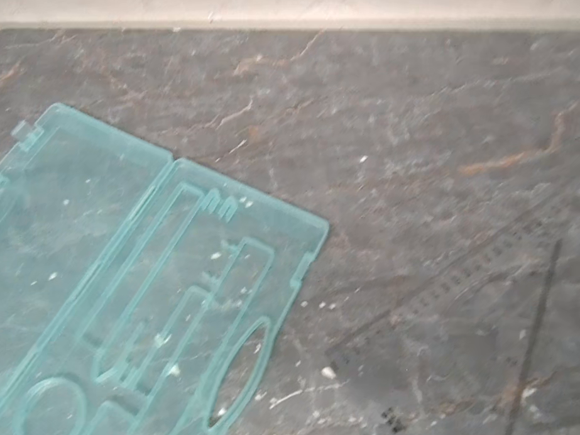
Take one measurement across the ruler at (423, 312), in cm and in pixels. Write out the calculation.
Physical size ≈ 21.4 cm
Edge pixels: (344, 368), (570, 212)
Size in pixels = √((570 − 344)² + (368 − 212)²) = 275 px
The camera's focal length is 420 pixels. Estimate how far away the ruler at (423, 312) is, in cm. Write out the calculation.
Distance from the camera = focal length × physical size ÷ size in pixels = 420 × 21.4 ÷ 275 = 32.7 cm
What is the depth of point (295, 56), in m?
0.442
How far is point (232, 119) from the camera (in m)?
0.411
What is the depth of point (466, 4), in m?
0.426
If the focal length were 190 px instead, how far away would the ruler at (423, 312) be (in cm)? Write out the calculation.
Distance from the camera = focal length × physical size ÷ size in pixels = 190 × 21.4 ÷ 275 = 14.8 cm
